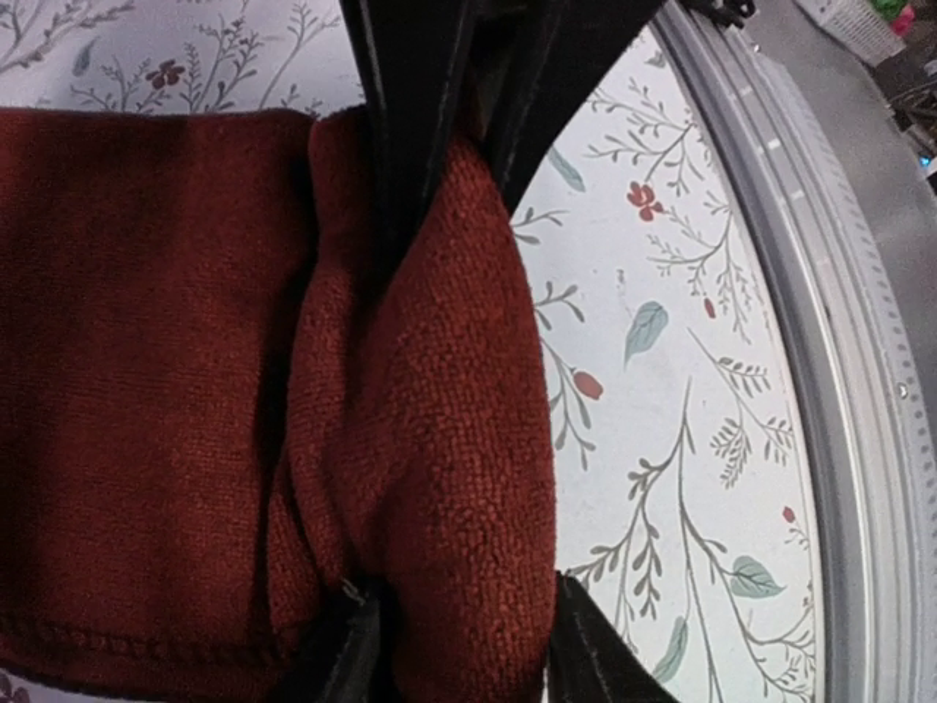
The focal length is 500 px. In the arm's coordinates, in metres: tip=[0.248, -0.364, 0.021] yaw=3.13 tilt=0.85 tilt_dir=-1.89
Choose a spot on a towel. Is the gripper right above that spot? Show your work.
Towel: pixel (252, 421)
Going straight down, the gripper lands at: (465, 596)
Error right in the picture ≈ -0.045 m
Error up in the picture ≈ 0.036 m
Picture right, in the arm's axes = (cos(yaw), sin(yaw)) = (cos(3.13), sin(3.13)) = (-1.000, 0.012)
Picture up, in the arm's axes = (-sin(yaw), cos(yaw)) = (-0.012, -1.000)
Move = error right × picture right + error up × picture up = -0.045 × (-1.000, 0.012) + 0.036 × (-0.012, -1.000) = (0.045, -0.037) m
Target = tip + move = (0.248, -0.364) + (0.045, -0.037) = (0.293, -0.401) m
Length of the move = √(0.045² + (-0.037)²) = 0.058 m
Lined up (within 0.02 m)? 0.058 ≥ 0.02, so no
